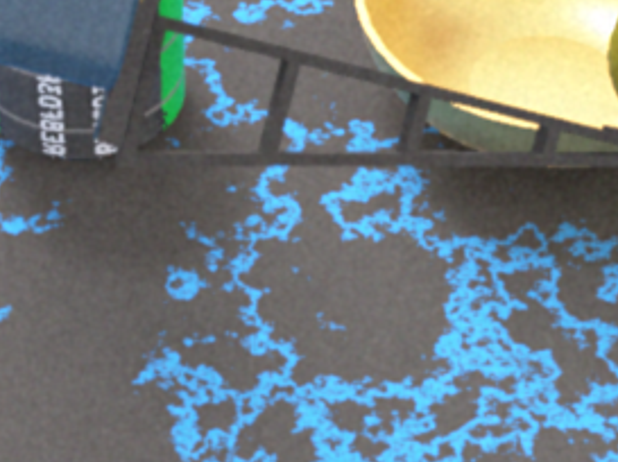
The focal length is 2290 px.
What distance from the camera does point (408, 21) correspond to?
3.219ft

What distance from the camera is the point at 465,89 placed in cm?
97.3

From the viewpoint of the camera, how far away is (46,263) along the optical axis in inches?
35.39

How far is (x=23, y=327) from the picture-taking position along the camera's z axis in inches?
34.43

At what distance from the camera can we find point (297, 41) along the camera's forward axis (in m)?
0.999

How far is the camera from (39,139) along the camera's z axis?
93.0 cm

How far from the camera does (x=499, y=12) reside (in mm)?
1005

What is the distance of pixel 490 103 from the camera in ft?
1.665
